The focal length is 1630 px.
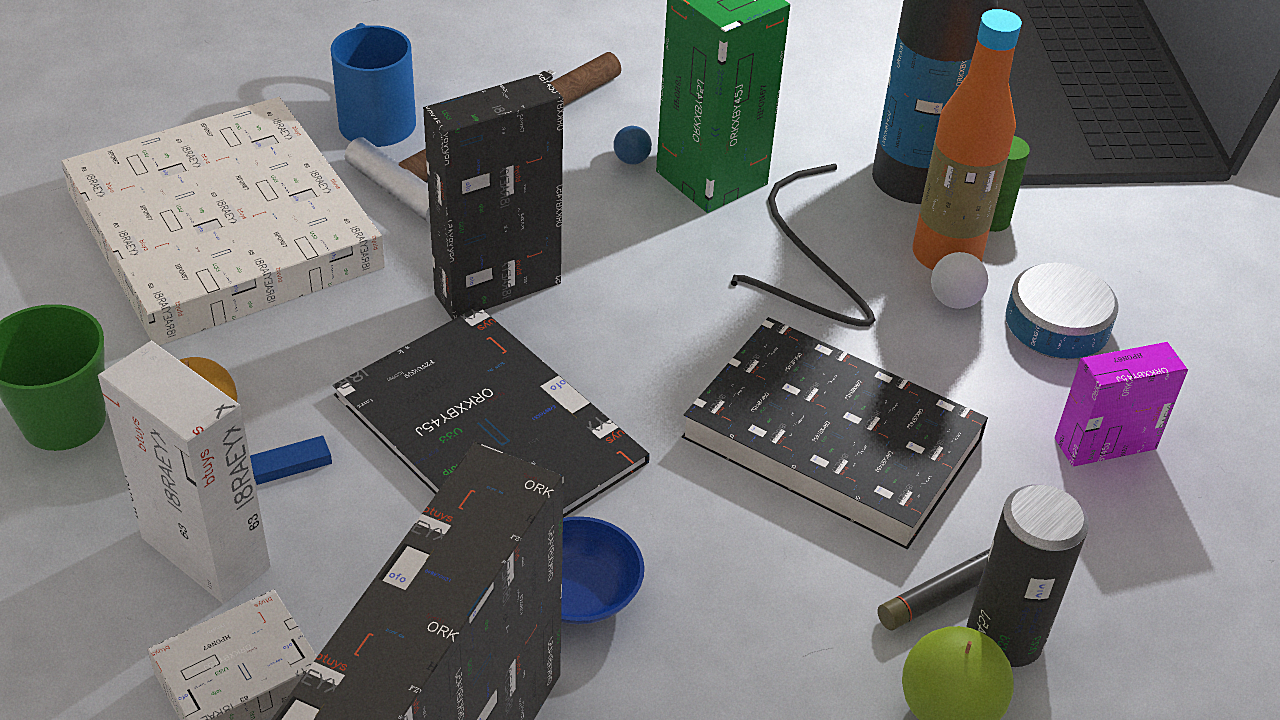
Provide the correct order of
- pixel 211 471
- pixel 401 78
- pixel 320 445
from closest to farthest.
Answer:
pixel 211 471
pixel 320 445
pixel 401 78

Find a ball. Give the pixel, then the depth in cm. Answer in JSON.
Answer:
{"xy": [632, 145], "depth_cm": 143.6}

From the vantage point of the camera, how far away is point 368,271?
134.2 centimetres

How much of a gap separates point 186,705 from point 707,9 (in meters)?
0.665

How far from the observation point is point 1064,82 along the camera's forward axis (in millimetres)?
1558

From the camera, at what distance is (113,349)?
1269 mm

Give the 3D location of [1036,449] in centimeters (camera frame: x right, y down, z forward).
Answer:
(30.0, 6.8, 123.7)

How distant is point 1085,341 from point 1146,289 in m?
0.119

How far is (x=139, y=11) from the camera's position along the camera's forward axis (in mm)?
1597

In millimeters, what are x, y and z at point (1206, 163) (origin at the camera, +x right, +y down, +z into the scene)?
(513, -178, 1479)

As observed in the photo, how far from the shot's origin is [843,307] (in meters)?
1.340

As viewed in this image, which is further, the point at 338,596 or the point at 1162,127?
the point at 1162,127

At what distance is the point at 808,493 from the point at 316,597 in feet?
1.172

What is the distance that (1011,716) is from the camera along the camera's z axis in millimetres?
1068

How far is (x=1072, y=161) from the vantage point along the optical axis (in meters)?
1.473

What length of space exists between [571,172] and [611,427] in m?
0.319

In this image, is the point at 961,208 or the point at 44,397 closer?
the point at 44,397

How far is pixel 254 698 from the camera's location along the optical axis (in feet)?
3.346

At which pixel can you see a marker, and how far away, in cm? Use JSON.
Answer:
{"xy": [932, 592], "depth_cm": 111.4}
